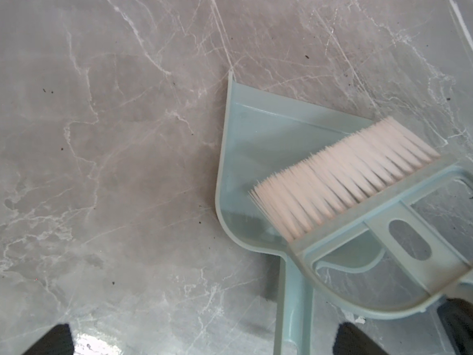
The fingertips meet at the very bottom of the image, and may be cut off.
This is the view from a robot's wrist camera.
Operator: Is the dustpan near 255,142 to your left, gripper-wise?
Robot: No
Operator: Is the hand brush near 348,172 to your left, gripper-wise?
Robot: No
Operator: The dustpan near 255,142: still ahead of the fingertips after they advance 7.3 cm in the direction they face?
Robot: Yes
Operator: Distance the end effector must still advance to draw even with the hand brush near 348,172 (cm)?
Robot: 8.6 cm or so.
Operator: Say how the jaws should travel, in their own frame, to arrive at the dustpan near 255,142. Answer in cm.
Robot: It's 4.0 cm to the right, 2.1 cm up and 13.4 cm forward.
